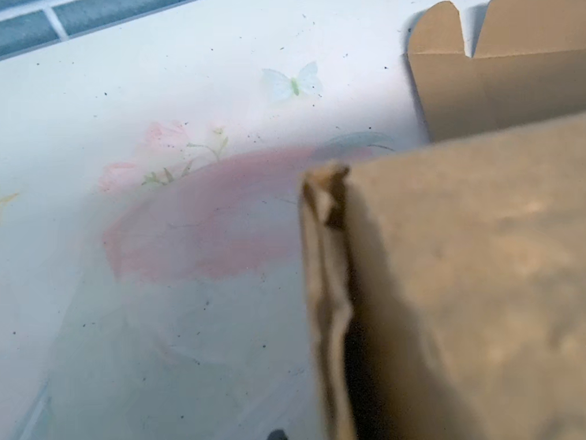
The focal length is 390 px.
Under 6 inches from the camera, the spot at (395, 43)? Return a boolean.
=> False
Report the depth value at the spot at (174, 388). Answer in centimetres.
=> It's roughly 19.1 centimetres from the lens.
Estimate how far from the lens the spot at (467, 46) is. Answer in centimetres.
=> Its depth is about 29.3 centimetres.
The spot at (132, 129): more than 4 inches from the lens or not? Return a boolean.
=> True
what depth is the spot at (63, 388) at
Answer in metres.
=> It's roughly 0.195 metres from the lens.
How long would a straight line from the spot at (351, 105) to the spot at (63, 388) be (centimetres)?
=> The distance is about 22.3 centimetres.
